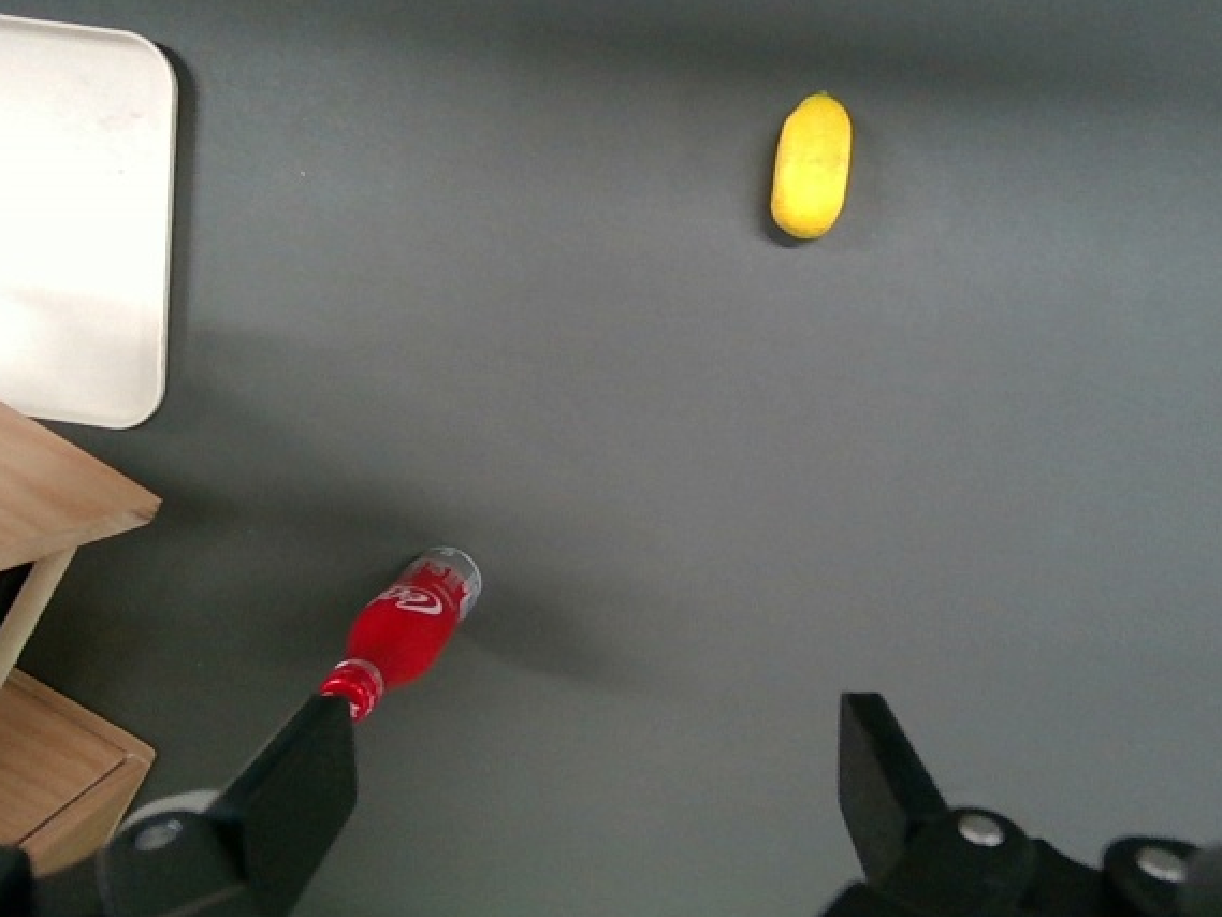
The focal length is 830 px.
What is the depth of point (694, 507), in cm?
59.0
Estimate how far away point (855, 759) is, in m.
0.127
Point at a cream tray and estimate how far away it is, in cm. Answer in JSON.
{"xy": [50, 211], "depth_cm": 57.2}
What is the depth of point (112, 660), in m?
0.622
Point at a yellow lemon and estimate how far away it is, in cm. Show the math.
Location: (812, 164)
Edges: (802, 241), (821, 92)
Size in the image = √((821 - 802)² + (241 - 92)²) = 150 px
True size ≈ 9.3 cm
Distance = focal length · true size / size in the image = 830 · 9.3 / 150 = 51.5 cm
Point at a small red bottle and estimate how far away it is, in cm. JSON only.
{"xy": [404, 636], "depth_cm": 47.5}
